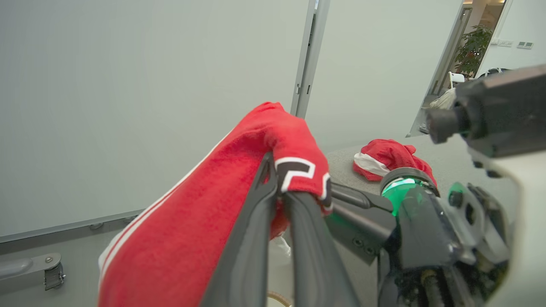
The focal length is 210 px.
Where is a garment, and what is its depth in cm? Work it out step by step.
Position in the image: (384, 155)
Edges: (354, 158), (427, 164)
Apparent size = sqrt((427 - 354)^2 + (164 - 158)^2) = 73 px
True size: about 17.2 cm
Distance from the camera = focal length * true size / apparent size = 210 * 17.2 / 73 = 49.5 cm
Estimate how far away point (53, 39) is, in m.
0.429
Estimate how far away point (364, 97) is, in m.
0.994
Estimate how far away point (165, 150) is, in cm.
67.4
